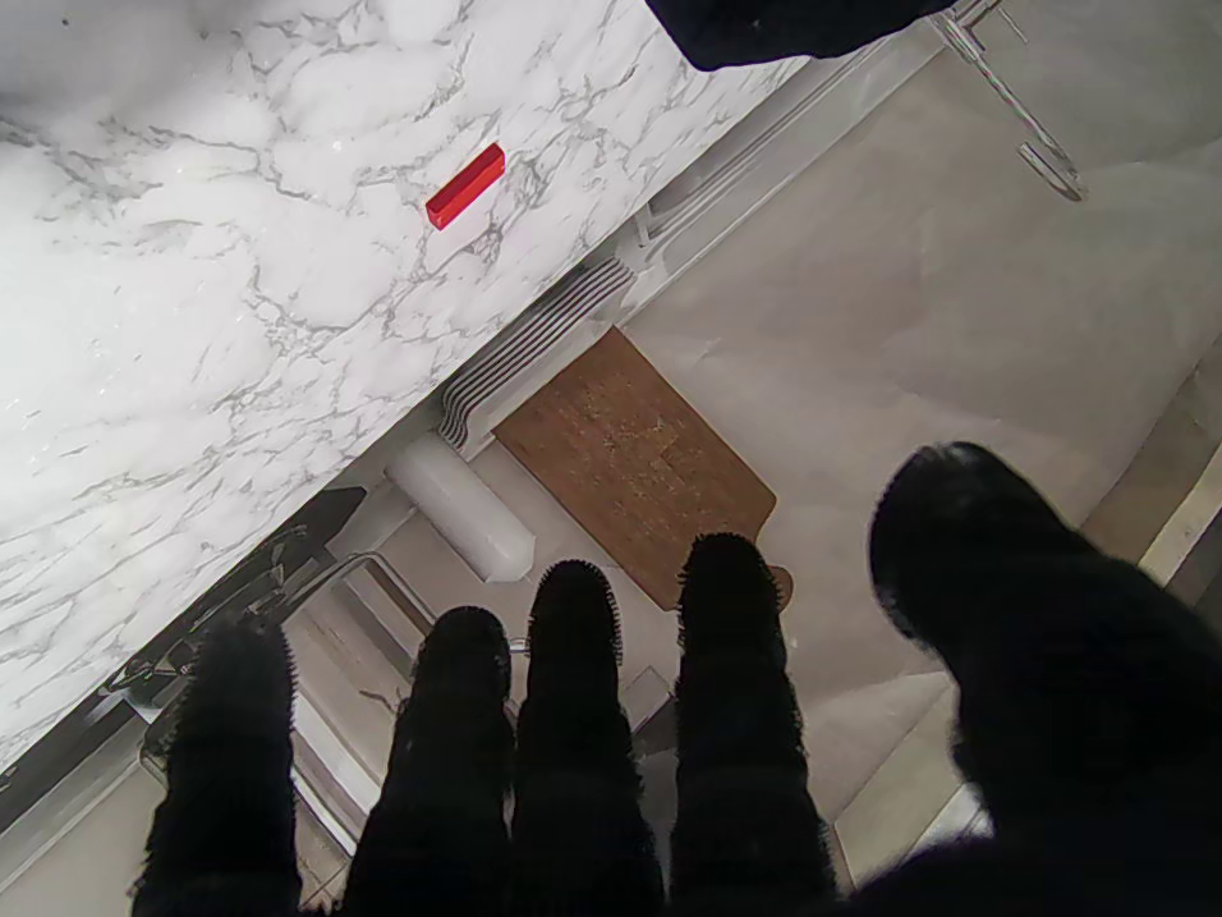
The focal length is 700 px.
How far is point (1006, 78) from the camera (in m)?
0.763
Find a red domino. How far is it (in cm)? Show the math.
Pixel: (468, 186)
Opposite edges: (430, 220), (504, 152)
Size in pixels = √((504 - 430)² + (220 - 152)²) = 100 px
Physical size ≈ 4.7 cm
Depth = focal length × physical size / size in pixels = 700 × 4.7 / 100 = 32.9 cm
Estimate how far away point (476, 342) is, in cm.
60.0
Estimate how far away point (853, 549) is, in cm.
69.2
